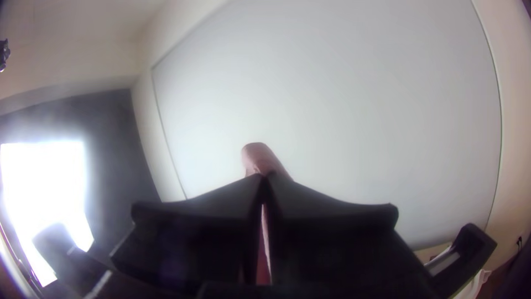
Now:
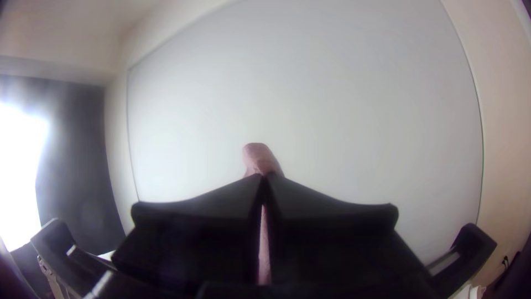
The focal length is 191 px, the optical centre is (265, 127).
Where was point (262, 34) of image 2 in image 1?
[283, 22]
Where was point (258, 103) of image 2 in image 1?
[289, 92]
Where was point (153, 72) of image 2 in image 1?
[178, 69]
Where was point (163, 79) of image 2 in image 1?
[190, 75]
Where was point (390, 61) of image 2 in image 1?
[411, 43]
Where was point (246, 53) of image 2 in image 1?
[270, 43]
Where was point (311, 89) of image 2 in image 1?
[338, 75]
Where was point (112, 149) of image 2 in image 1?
[149, 145]
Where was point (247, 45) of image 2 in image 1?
[269, 35]
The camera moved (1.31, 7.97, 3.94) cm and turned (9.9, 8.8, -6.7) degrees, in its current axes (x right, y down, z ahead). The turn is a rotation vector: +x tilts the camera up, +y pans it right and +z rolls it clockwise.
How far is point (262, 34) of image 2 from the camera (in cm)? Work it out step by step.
Same point in image 1: (283, 22)
Lens distortion: too large to triangulate
Depth by eye ≈ 67.4 cm
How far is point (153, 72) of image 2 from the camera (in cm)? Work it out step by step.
Same point in image 1: (178, 69)
Lens distortion: too large to triangulate
Depth by eye ≈ 95.3 cm
